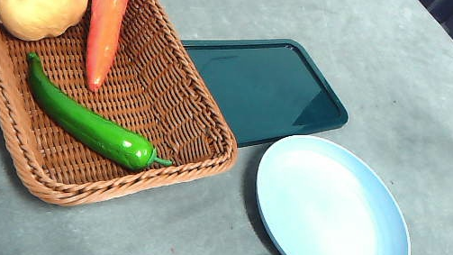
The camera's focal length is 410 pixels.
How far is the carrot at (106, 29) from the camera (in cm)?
41.0
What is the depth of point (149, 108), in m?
0.435
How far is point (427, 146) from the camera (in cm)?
63.2
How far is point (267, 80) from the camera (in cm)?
54.8
